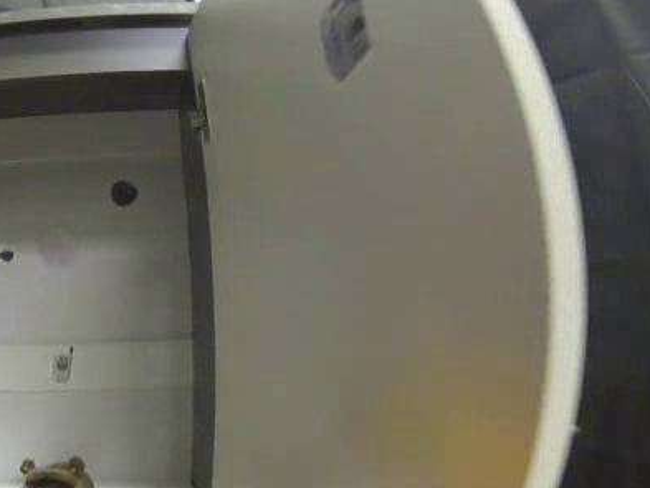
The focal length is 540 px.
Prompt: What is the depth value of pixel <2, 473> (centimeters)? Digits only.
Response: 59.6

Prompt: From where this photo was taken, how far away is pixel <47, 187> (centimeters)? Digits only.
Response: 67.6

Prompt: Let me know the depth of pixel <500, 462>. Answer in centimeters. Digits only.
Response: 14.9

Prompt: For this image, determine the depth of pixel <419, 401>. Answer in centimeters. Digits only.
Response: 19.4

